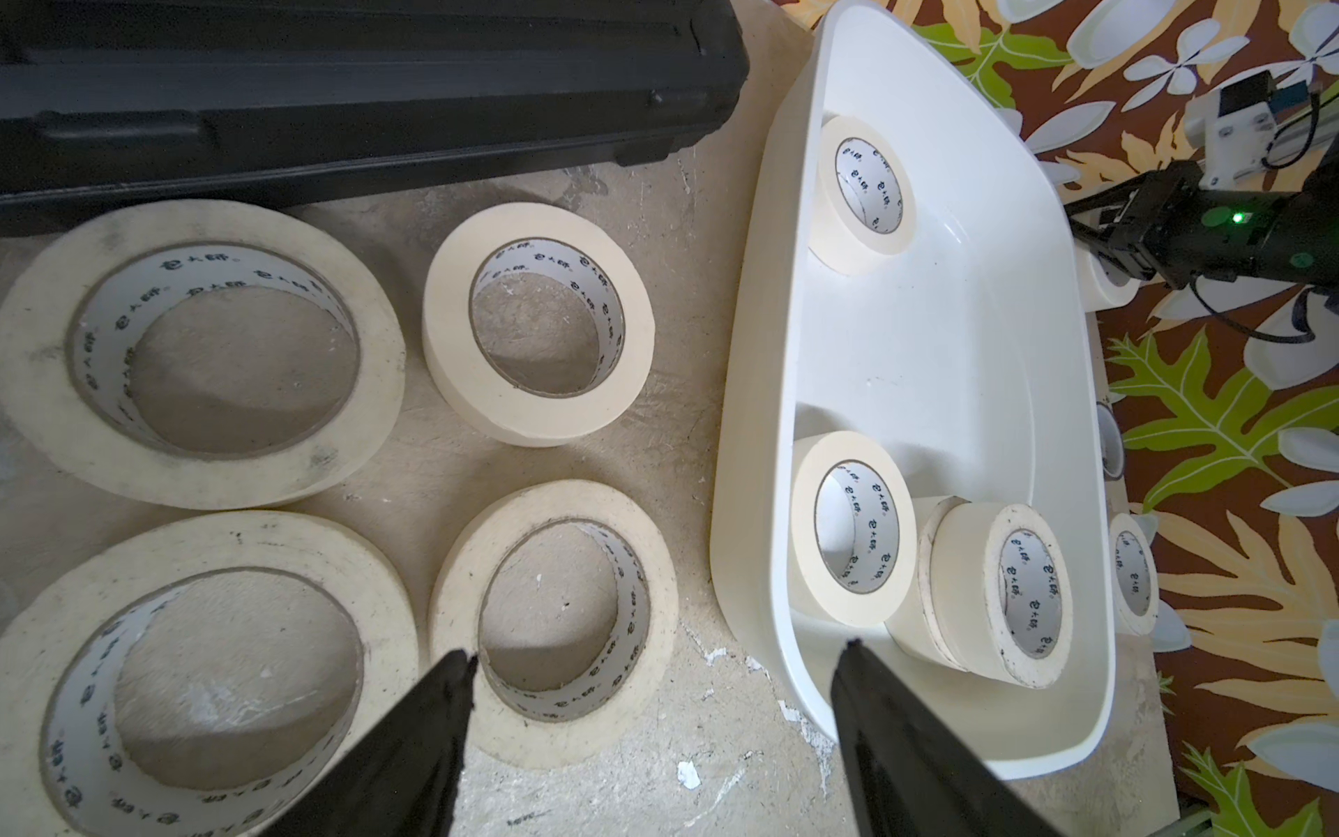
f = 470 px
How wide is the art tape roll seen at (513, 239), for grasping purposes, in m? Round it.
approximately 0.11m
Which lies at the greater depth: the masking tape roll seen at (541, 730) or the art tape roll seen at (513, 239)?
the art tape roll
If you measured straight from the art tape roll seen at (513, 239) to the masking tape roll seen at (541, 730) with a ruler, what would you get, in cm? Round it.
approximately 21cm
